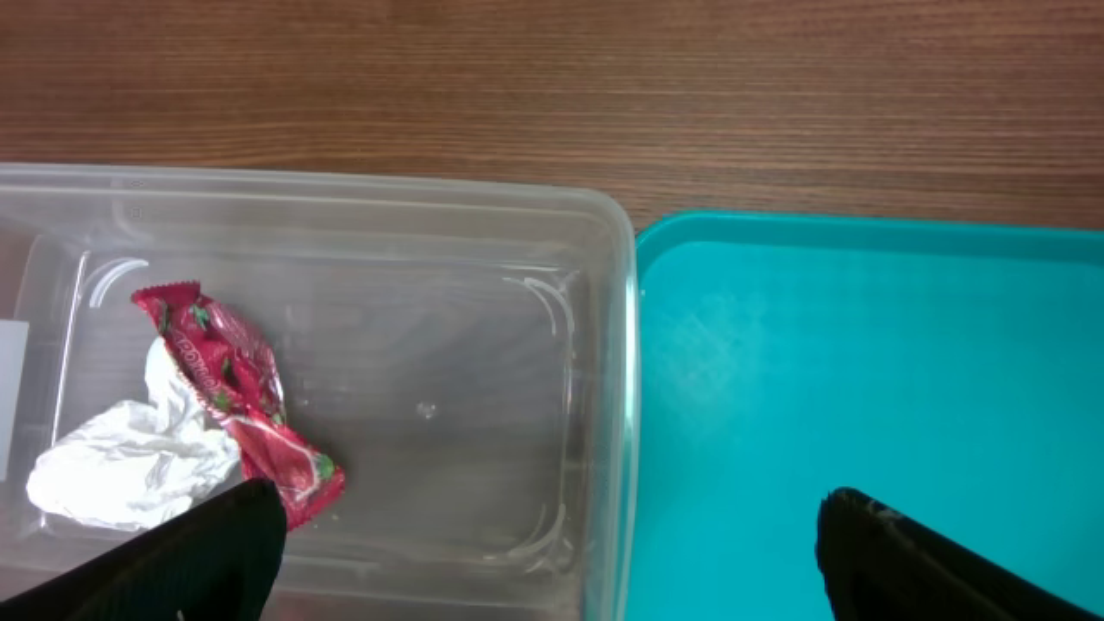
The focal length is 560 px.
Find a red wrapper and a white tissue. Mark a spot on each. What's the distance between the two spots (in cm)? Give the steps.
Red wrapper: pixel (219, 351), depth ≈ 27.0 cm
White tissue: pixel (128, 471), depth ≈ 25.1 cm
Gap across the image ≈ 6.1 cm
Depth gap = 27.0 − 25.1 = 1.9 cm
Distance = √(gap across the image² + depth gap²) = √(6.1² + 1.9²) = 6.4 cm
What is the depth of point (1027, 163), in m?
0.313
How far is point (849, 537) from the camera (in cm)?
8.6
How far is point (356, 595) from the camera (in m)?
0.297
